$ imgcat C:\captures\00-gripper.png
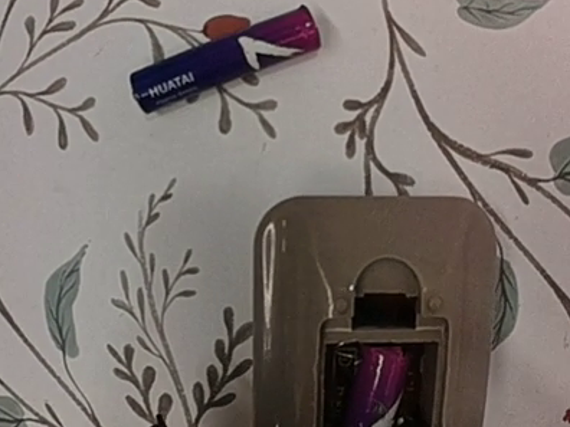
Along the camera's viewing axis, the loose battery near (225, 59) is 101mm out.
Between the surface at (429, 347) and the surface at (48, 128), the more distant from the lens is the surface at (48, 128).
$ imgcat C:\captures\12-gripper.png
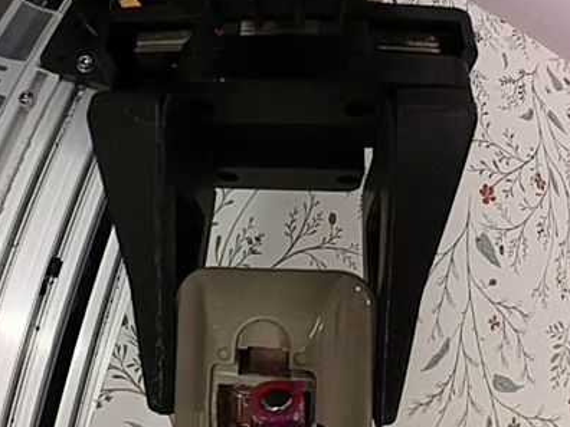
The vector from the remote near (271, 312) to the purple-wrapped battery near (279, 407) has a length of 28mm.
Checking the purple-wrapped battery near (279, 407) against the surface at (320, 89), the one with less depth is the purple-wrapped battery near (279, 407).
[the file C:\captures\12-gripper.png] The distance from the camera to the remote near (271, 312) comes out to 107mm.
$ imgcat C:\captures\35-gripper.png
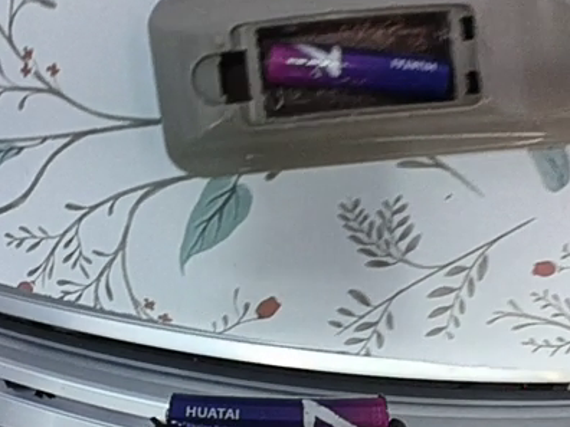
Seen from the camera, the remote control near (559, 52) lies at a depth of 100mm.
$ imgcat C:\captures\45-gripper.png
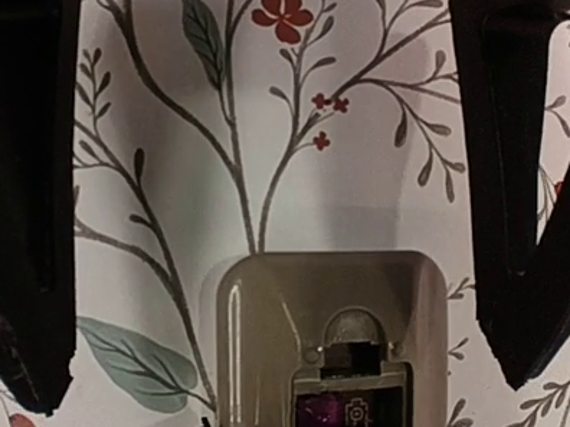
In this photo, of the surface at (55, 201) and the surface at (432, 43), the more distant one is the surface at (432, 43).
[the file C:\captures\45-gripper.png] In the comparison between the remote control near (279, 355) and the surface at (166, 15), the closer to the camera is the remote control near (279, 355).
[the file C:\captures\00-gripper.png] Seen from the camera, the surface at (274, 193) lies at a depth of 109mm.
